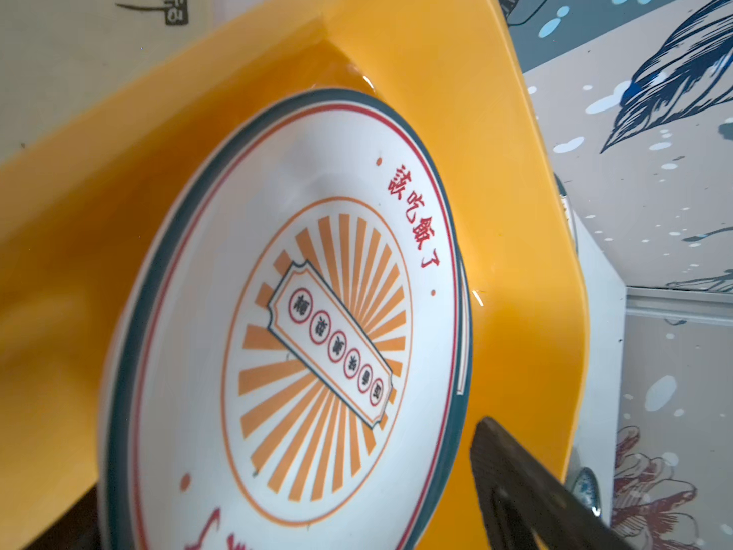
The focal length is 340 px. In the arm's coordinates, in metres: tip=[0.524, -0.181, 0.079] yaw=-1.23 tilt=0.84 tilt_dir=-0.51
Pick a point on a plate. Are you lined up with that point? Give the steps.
Plate: at (283, 410)
Where the gripper would land if lowered vertically: (292, 419)
Gap right in the image ≈ -0.004 m
Gap up in the image ≈ 0.004 m
Image right, in the arm's axes = (cos(yaw), sin(yaw)) = (cos(-1.23), sin(-1.23)) = (0.334, -0.942)
Image up, in the arm's axes = (-sin(yaw), cos(yaw)) = (0.942, 0.334)
Move = gap right × image right + gap up × image up = -0.004 × (0.334, -0.942) + 0.004 × (0.942, 0.334) = (0.002, 0.005) m
Goal = tip + move = (0.524, -0.181) + (0.002, 0.005) = (0.526, -0.176) m
Distance to move = √(0.002² + 0.005²) = 0.005 m
Lined up (within 0.02 m)? 0.005 < 0.02, so yes
